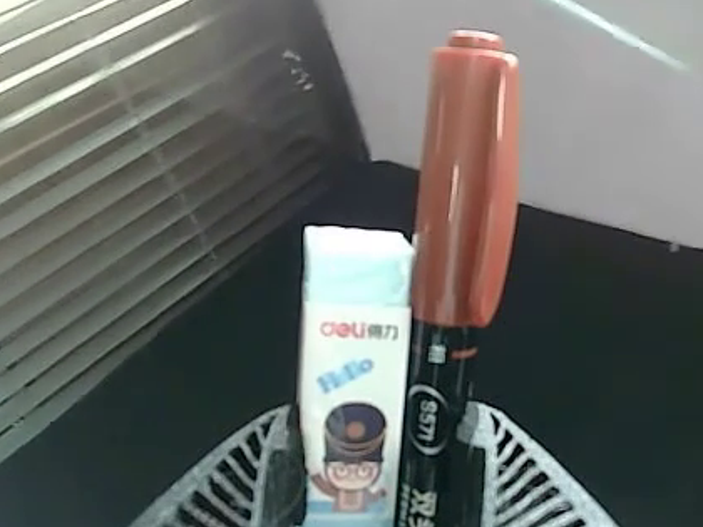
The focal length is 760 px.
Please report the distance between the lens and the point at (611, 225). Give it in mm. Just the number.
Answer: 658
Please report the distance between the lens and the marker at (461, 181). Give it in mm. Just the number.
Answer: 116
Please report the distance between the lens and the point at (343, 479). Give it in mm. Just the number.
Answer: 130
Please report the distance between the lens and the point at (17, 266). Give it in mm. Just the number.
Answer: 677
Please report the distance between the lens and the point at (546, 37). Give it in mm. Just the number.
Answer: 584
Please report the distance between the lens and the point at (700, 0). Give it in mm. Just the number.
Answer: 474
